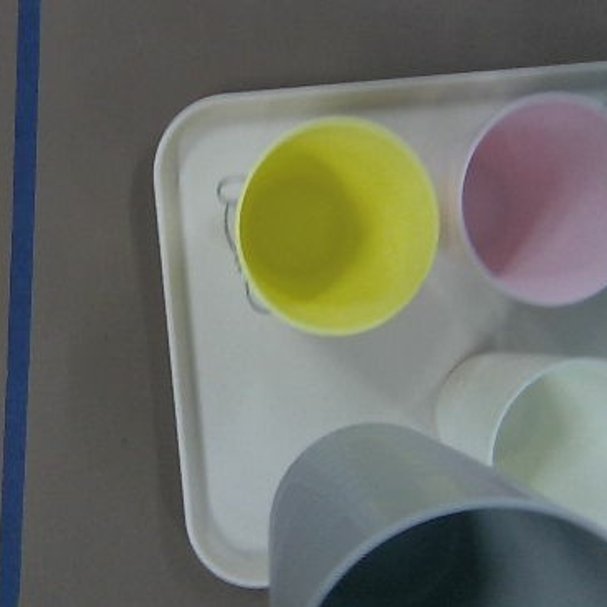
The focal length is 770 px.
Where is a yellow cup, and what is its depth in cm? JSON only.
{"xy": [338, 214], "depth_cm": 36.7}
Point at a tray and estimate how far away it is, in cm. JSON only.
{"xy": [262, 387], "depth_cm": 36.7}
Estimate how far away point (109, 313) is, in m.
0.36
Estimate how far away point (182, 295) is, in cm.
36.2
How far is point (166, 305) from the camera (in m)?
0.35
